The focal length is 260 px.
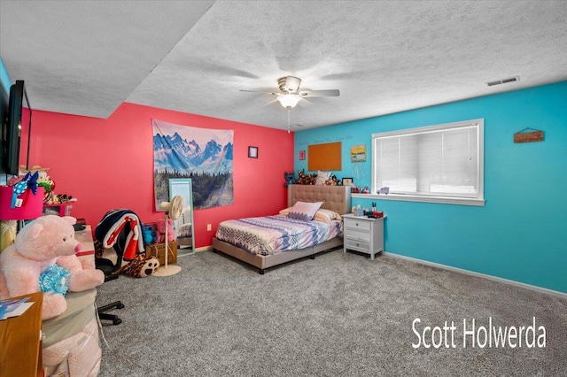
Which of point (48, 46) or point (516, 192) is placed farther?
point (516, 192)

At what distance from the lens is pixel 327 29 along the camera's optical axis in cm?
186

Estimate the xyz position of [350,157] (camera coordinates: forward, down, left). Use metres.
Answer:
(4.91, -0.58, -1.28)

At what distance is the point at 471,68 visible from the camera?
2.54 metres

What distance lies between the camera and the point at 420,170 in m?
4.09

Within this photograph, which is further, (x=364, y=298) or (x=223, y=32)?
(x=364, y=298)

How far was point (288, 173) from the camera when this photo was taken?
5.88 m

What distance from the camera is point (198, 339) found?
209 cm

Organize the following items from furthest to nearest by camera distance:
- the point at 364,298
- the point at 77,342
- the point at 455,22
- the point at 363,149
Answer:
the point at 363,149 → the point at 364,298 → the point at 455,22 → the point at 77,342

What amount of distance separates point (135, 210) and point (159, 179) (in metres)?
0.57

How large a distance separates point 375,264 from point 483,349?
1.94 metres

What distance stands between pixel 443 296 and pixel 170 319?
9.37 ft

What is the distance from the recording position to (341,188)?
15.8 feet

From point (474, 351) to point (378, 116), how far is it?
11.6 ft

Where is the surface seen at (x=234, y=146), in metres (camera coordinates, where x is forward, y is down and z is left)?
(4.91, -0.81, 0.94)

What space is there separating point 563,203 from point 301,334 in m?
3.26

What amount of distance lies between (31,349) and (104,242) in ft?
5.66

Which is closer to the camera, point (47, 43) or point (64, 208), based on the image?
point (47, 43)

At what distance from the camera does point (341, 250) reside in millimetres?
4668

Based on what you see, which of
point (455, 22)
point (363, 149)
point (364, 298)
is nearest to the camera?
point (455, 22)

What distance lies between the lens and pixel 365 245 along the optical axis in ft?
13.8

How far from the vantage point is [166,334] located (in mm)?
2156

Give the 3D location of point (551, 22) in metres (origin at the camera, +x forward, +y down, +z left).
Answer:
(1.79, -1.16, -1.87)
